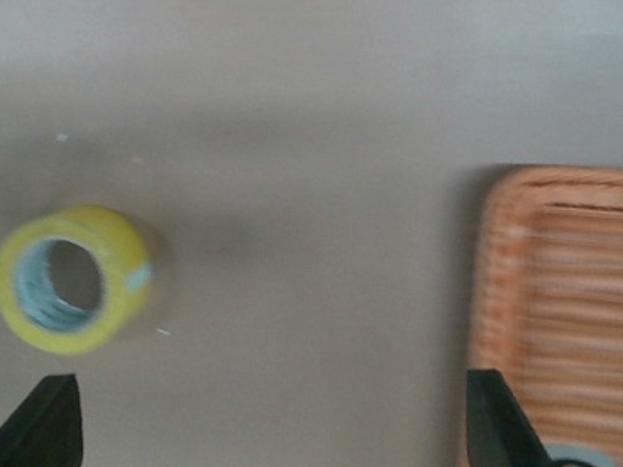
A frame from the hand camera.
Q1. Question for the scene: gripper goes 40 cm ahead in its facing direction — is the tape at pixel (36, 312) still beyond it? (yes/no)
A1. No.

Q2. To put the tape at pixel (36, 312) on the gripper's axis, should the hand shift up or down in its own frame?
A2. Down.

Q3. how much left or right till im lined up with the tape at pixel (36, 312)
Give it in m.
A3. Left 0.204 m.

